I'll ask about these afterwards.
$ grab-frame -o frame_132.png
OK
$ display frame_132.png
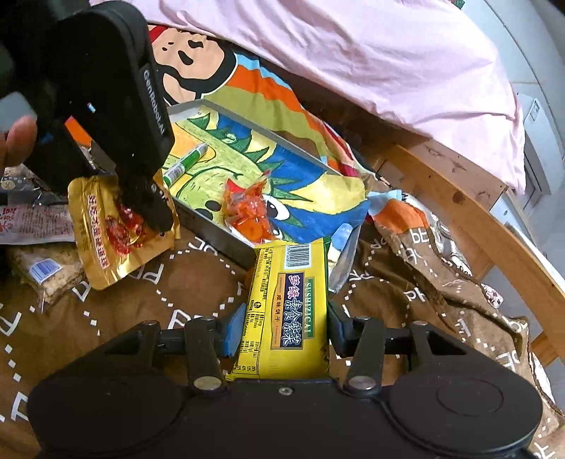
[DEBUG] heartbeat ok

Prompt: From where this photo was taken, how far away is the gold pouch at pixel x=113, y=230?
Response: 13.8 cm.

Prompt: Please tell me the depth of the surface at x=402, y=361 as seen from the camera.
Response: 21.0 cm.

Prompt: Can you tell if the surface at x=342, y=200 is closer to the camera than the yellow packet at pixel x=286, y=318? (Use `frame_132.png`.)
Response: Nope.

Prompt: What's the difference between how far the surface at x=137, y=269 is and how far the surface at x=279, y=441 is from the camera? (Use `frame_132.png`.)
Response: 15.3 cm.

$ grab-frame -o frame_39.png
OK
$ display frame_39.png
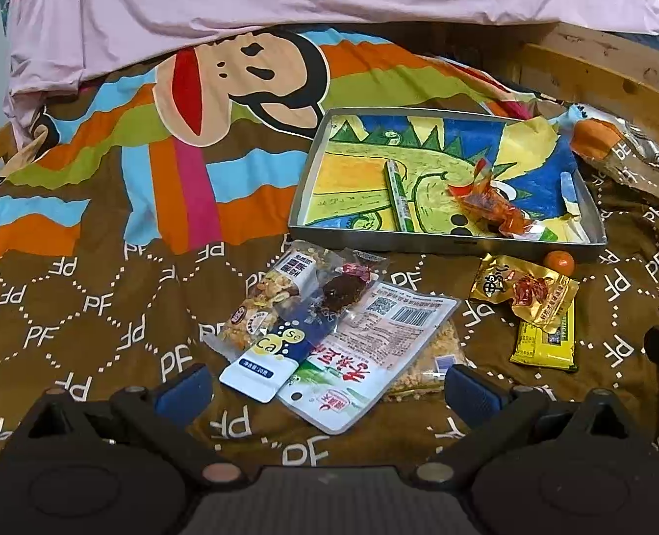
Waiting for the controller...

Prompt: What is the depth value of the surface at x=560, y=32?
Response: 50.9 cm.

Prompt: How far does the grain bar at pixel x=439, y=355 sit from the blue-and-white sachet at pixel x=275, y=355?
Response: 11.8 cm.

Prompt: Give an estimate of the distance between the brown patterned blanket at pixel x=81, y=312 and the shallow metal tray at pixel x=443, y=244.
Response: 36.2 cm.

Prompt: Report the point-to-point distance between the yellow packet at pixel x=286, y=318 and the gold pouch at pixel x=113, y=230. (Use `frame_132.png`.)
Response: 11.6 cm.

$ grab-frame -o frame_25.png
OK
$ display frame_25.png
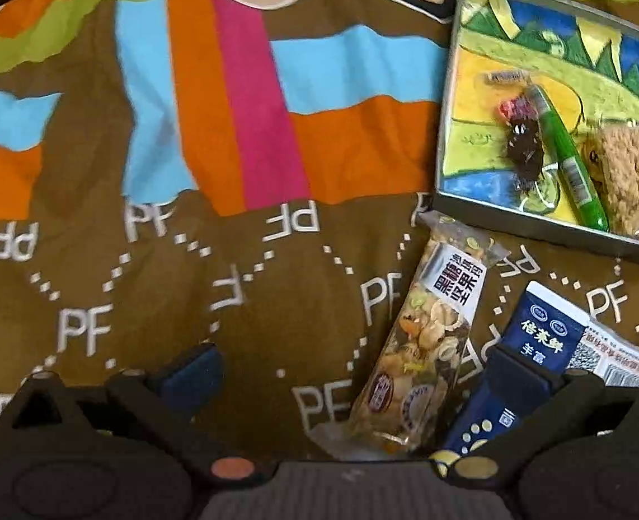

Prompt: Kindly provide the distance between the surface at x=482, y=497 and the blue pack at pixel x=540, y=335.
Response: 17.6 cm.

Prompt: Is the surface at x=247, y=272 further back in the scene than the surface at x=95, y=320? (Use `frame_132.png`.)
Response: Yep.

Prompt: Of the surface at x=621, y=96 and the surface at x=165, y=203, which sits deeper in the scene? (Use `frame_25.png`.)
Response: The surface at x=621, y=96.

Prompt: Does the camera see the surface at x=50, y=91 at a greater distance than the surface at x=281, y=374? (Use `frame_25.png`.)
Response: Yep.

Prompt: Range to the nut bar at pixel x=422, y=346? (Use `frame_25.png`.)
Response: 18.6 cm.

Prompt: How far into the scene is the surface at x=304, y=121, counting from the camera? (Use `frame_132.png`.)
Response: 50.9 cm.

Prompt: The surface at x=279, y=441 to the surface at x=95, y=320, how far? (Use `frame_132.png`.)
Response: 15.8 cm.

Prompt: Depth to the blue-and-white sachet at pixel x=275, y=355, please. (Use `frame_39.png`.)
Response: 25.1 cm.

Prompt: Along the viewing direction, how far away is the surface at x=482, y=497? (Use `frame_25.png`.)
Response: 5.3 cm.

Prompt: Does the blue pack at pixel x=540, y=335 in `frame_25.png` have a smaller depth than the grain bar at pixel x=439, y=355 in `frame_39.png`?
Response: Yep.

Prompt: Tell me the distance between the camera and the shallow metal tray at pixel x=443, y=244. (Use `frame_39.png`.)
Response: 35.3 cm.

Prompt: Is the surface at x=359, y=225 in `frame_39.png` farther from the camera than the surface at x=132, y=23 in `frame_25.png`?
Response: Yep.

